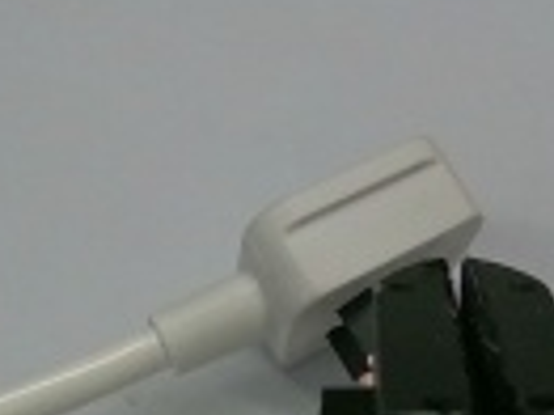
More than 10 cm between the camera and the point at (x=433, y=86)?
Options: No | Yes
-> Yes
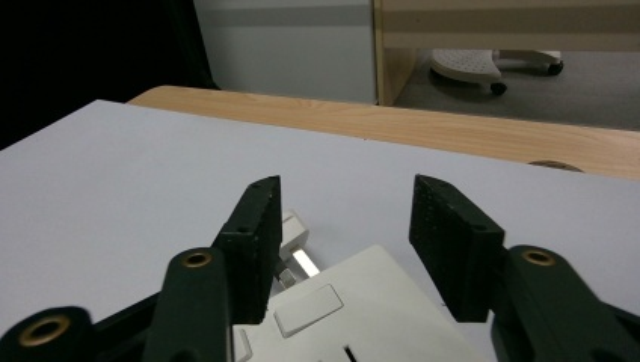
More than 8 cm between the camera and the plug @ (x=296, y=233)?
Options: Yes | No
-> Yes
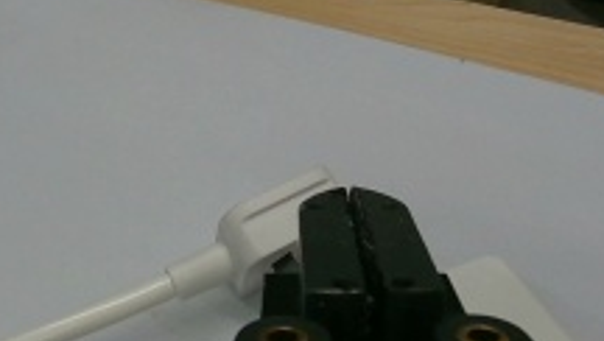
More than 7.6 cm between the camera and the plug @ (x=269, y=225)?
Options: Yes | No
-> Yes
